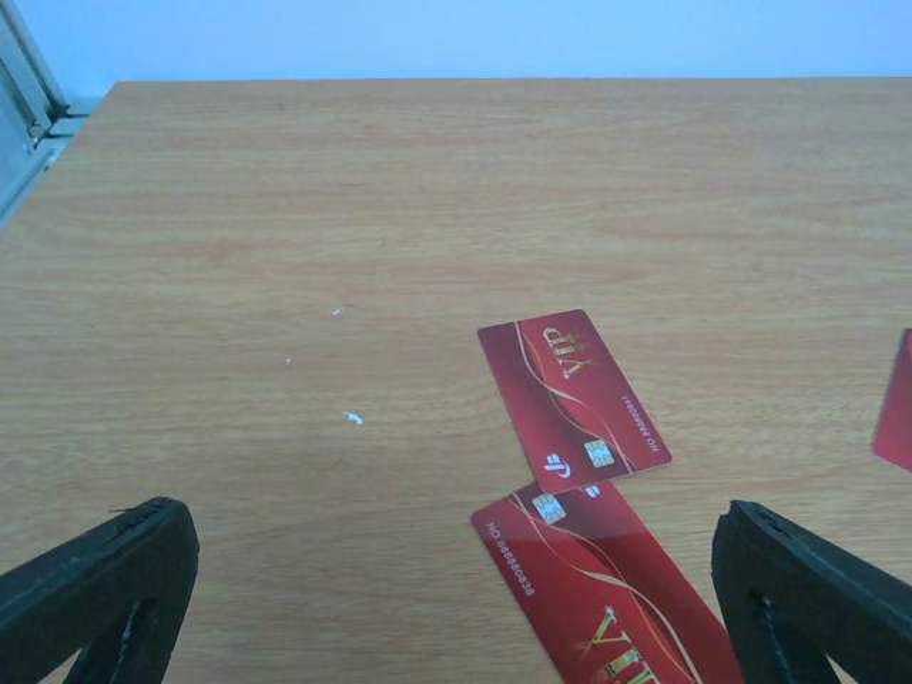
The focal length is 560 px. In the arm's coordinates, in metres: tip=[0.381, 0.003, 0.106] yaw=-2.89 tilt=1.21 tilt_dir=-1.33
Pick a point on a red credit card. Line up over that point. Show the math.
Red credit card: pixel (613, 609)
Going straight down, the gripper lands at: (446, 673)
Gap right in the image ≈ 0.053 m
Gap up in the image ≈ 0.018 m
Image right, in the arm's axes = (cos(yaw), sin(yaw)) = (cos(-2.89), sin(-2.89)) = (-0.969, -0.249)
Image up, in the arm's axes = (-sin(yaw), cos(yaw)) = (0.249, -0.969)
Move = gap right · image right + gap up · image up = 0.053 · (-0.969, -0.249) + 0.018 · (0.249, -0.969) = (-0.047, -0.031) m
New position = tip + move = (0.381, 0.003) + (-0.047, -0.031) = (0.334, -0.028) m
Length of the move = √((-0.047)² + (-0.031)²) = 0.056 m
Lined up before the move (within 0.02 m)? 0.056 ≥ 0.02, so no
